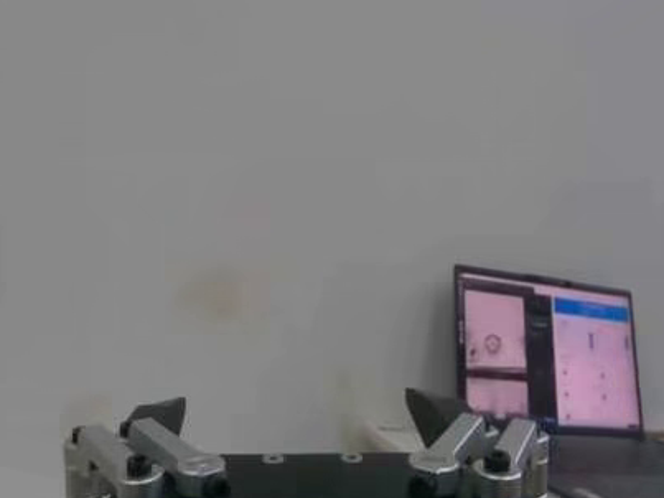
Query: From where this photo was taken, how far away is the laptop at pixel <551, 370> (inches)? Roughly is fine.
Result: Approx. 33 in.
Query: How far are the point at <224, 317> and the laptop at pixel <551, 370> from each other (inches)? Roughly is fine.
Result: Approx. 19 in.
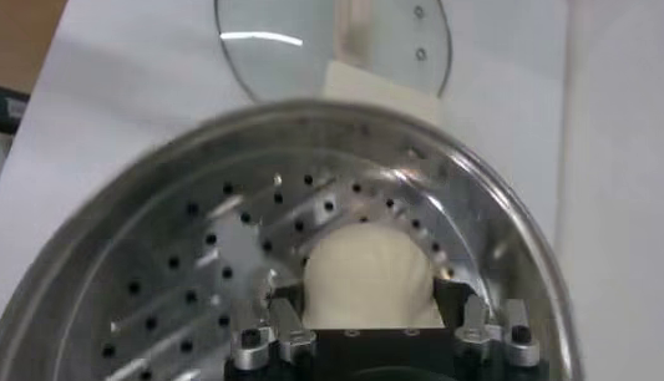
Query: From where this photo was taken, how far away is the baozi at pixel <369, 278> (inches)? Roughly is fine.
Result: Approx. 9 in.
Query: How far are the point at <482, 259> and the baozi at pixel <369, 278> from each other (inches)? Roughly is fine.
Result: Approx. 4 in.
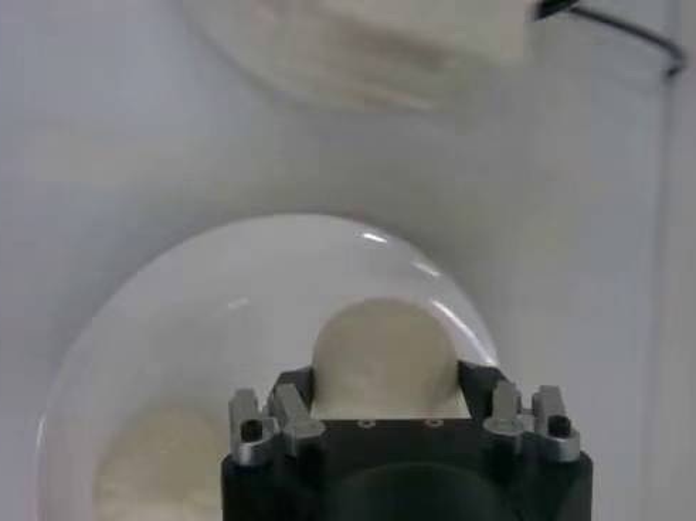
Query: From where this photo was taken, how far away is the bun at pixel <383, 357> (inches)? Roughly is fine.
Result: Approx. 9 in.
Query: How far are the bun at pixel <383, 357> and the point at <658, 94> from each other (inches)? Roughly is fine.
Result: Approx. 16 in.
